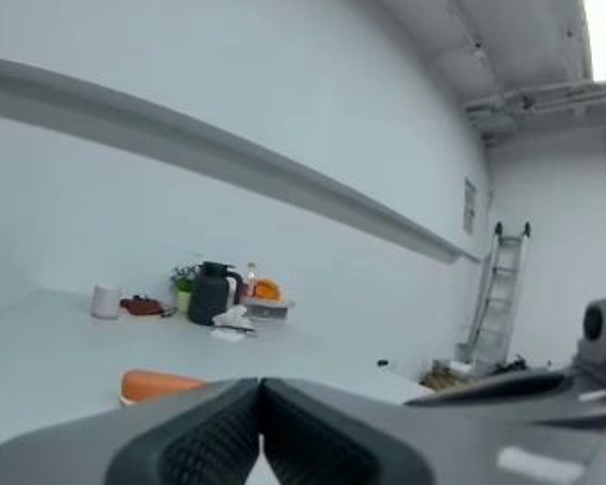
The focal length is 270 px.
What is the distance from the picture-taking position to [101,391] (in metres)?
0.303

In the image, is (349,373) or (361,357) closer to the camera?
(349,373)

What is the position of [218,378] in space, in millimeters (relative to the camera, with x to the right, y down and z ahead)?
(-157, 269, 476)

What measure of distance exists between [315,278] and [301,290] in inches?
4.31

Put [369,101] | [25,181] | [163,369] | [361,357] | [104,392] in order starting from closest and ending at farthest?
[104,392] → [163,369] → [25,181] → [369,101] → [361,357]

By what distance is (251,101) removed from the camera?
99.8 cm

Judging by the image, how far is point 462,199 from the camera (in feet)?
7.984

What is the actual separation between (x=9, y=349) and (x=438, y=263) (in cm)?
274.0

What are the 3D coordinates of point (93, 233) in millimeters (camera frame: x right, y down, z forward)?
(-717, -33, 758)

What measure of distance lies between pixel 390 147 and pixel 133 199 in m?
1.459

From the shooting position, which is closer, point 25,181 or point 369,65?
point 25,181

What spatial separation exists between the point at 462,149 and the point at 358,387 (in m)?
2.677

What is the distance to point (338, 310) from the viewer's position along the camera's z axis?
155.1 centimetres

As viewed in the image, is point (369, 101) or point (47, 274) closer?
point (47, 274)

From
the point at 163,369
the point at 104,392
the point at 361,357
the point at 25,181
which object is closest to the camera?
the point at 104,392

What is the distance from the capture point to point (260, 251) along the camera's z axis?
3.951ft

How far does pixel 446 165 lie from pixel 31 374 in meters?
2.667

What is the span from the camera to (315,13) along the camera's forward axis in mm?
1234

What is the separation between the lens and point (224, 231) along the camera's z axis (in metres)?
1.090

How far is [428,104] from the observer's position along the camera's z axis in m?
2.019

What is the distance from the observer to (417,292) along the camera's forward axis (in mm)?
2150

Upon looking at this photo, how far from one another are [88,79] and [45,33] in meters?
0.244

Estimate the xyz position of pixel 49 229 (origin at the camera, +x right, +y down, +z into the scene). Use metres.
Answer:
(-0.837, -0.045, 0.657)
